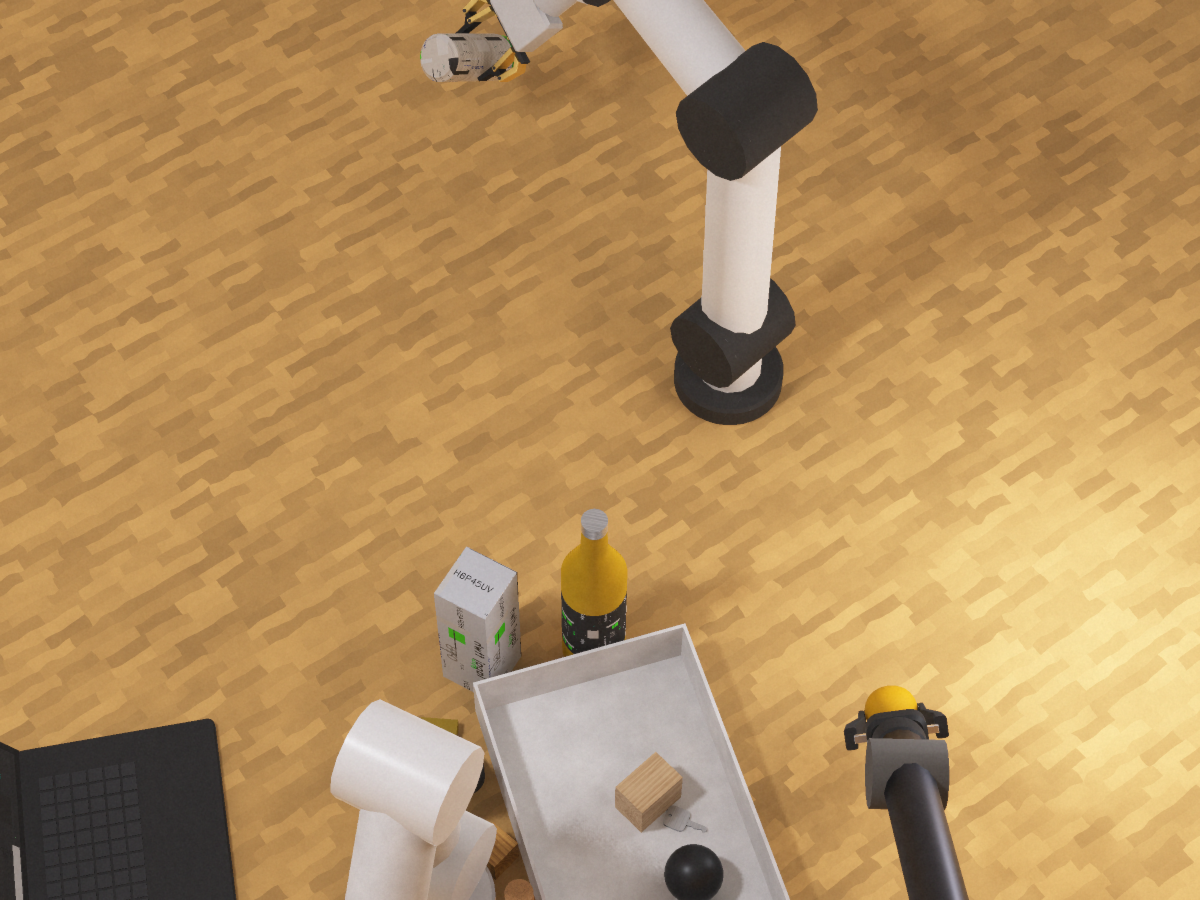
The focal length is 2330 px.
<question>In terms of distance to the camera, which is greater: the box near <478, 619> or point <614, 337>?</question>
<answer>point <614, 337></answer>
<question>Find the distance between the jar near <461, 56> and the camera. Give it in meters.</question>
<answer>2.92</answer>
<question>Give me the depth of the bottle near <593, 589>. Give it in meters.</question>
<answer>2.62</answer>
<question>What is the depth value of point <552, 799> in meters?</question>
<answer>2.70</answer>
